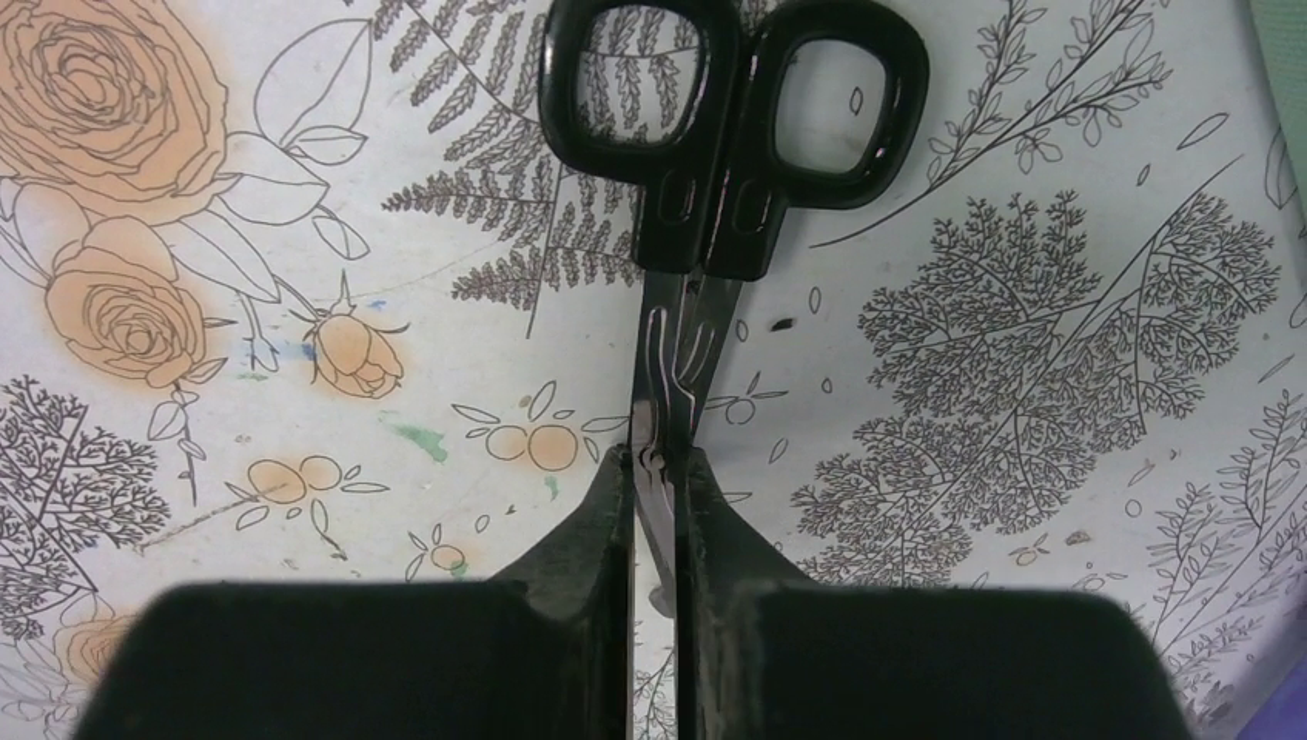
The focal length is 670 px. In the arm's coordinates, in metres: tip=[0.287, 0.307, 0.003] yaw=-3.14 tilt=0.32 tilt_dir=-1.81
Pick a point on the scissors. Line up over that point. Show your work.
Scissors: pixel (714, 176)
Where the gripper would land: (655, 456)
Error right in the picture ~ 0.010 m
Error up in the picture ~ 0.064 m
Picture right, in the arm's axes = (cos(yaw), sin(yaw)) = (cos(-3.14), sin(-3.14)) = (-1.000, -0.002)
Picture up, in the arm's axes = (-sin(yaw), cos(yaw)) = (0.002, -1.000)
Move = error right * picture right + error up * picture up = 0.010 * (-1.000, -0.002) + 0.064 * (0.002, -1.000) = (-0.010, -0.064) m
Target = tip + move = (0.287, 0.307) + (-0.010, -0.064) = (0.277, 0.243) m
Distance to move = sqrt((-0.010)**2 + (-0.064)**2) = 0.065 m
Lined up already (within 0.02 m)? 0.065 >= 0.02, so no
